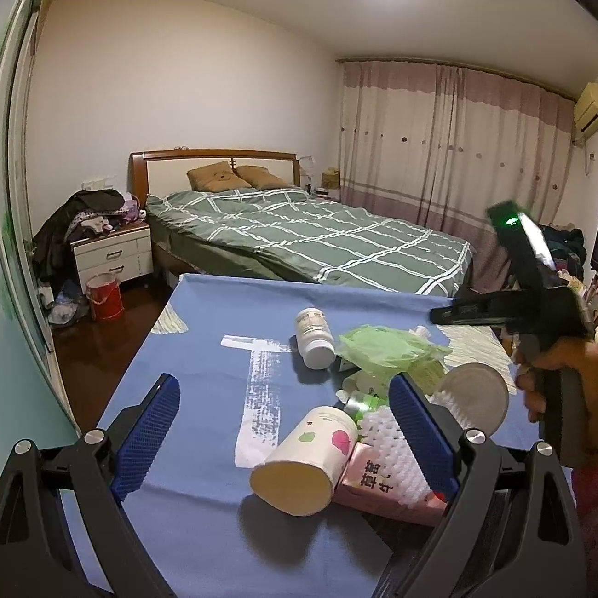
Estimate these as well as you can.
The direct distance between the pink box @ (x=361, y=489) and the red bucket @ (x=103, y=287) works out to 1798mm.
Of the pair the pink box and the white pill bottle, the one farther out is the white pill bottle.
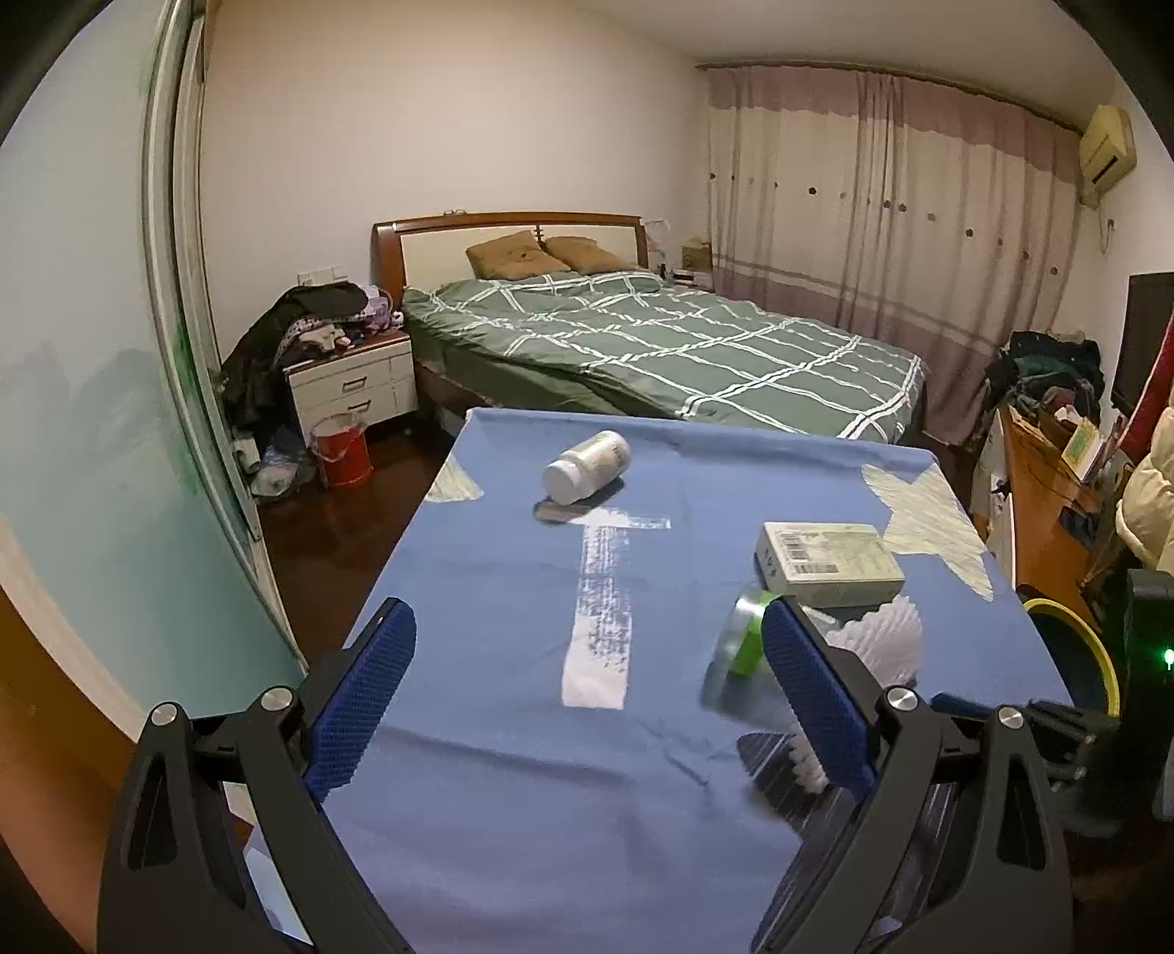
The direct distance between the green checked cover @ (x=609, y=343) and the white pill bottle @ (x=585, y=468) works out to 1185mm.
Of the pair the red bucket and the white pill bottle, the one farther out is the red bucket.
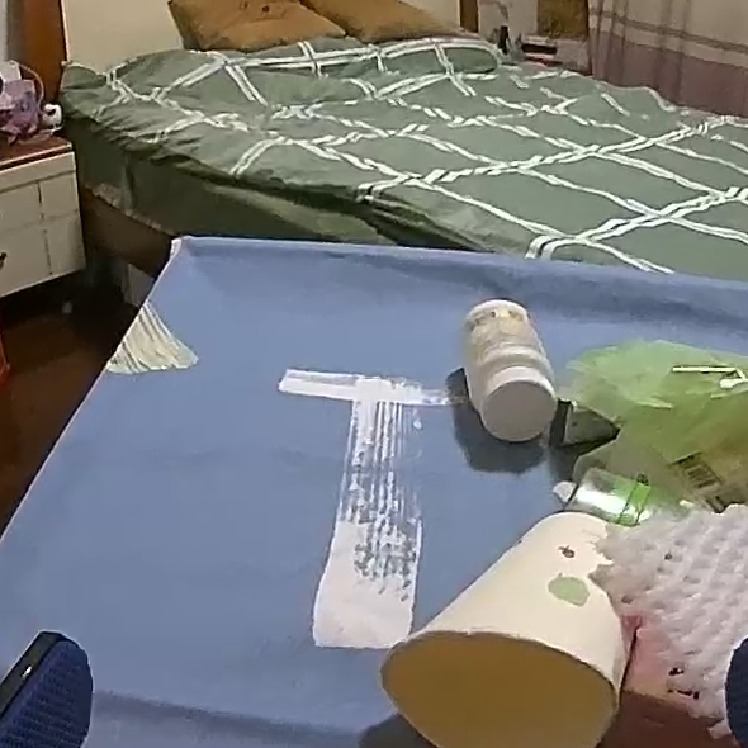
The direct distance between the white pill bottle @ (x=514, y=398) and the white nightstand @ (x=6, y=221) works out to 1834mm.
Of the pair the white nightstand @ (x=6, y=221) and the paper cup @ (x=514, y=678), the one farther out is the white nightstand.
